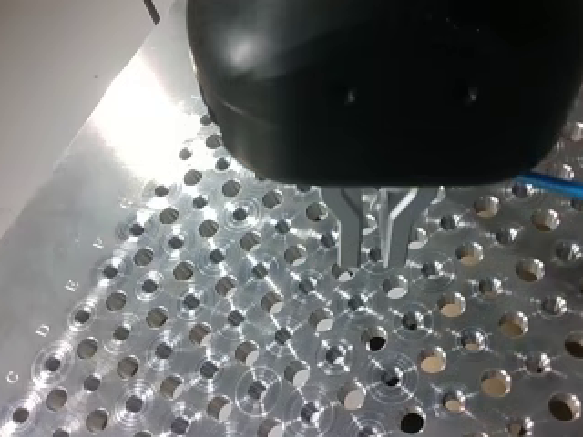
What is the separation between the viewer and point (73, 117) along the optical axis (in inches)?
53.08

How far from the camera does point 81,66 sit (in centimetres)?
144.1

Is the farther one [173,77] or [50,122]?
[50,122]

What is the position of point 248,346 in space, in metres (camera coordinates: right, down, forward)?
(-0.015, 0.045, 0.195)

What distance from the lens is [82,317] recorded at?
220mm

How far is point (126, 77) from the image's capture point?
0.287 m

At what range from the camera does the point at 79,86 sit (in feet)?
4.602

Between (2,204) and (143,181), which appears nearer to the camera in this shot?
(143,181)

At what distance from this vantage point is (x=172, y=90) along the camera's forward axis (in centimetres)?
27.3

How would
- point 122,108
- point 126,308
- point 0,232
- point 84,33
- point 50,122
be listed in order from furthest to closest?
point 84,33 → point 50,122 → point 0,232 → point 122,108 → point 126,308

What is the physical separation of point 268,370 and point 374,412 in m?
0.039

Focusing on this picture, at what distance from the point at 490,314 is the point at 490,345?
0.034 feet

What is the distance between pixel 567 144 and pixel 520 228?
0.039 metres

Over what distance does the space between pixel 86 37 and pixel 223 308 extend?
58.16 inches

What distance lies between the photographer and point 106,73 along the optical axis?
1402mm

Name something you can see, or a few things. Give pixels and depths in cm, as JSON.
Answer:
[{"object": "tabletop", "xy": [210, 319], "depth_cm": 20.4}]

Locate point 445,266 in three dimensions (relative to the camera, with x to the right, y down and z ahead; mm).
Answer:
(53, 17, 189)

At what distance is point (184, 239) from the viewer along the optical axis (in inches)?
8.88
